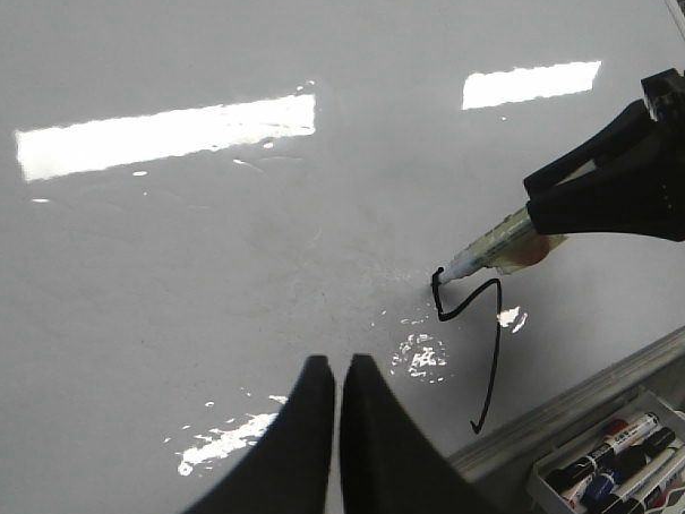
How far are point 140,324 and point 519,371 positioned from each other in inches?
9.46

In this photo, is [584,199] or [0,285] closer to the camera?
[0,285]

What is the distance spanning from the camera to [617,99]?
1.637ft

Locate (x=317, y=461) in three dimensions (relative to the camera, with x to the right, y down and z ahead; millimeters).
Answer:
(-3, 27, 75)

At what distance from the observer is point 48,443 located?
24.4 cm

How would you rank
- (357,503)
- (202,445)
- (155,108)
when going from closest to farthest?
(357,503) → (202,445) → (155,108)

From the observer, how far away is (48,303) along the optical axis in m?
0.256

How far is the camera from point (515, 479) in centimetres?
50.7

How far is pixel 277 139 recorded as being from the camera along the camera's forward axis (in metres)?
0.330

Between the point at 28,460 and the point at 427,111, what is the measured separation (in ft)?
1.012

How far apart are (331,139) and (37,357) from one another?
199 mm

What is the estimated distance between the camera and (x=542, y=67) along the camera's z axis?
0.461 m

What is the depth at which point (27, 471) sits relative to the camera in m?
0.238

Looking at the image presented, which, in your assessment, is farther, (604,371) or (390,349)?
(604,371)

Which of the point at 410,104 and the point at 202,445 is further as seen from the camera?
the point at 410,104

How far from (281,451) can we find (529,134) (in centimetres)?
40.9

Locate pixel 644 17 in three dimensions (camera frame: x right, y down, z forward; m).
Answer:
(0.302, -0.239, 0.555)

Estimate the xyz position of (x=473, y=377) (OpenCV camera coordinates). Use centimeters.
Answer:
(8.2, 7.6, 35.5)

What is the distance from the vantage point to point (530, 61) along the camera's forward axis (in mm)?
456

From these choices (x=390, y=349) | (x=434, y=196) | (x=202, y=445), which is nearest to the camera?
(x=202, y=445)

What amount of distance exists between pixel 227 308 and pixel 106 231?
0.070m

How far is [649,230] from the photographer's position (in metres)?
0.273

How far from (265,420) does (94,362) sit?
8.7cm
